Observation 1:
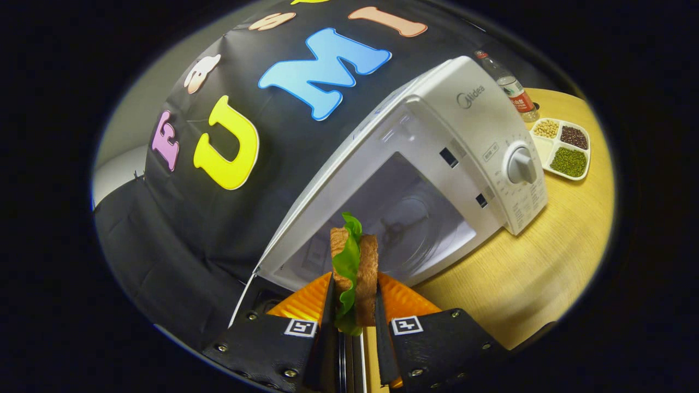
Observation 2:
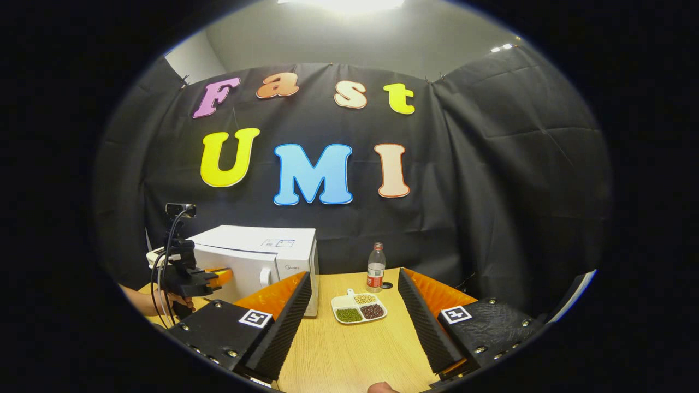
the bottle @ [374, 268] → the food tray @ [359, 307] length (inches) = 6.9
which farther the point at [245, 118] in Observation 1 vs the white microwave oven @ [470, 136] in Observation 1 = point at [245, 118] in Observation 1
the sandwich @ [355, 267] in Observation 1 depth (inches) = 4.7
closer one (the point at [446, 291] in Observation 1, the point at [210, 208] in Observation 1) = point at [446, 291] in Observation 1
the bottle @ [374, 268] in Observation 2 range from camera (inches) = 22.2
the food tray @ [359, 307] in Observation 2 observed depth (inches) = 17.0
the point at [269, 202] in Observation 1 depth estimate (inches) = 20.7
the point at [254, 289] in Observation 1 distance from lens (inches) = 7.6
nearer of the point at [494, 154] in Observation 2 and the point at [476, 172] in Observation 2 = point at [494, 154] in Observation 2
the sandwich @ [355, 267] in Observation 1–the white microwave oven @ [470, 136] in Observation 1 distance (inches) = 5.6
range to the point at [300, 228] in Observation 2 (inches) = 28.3
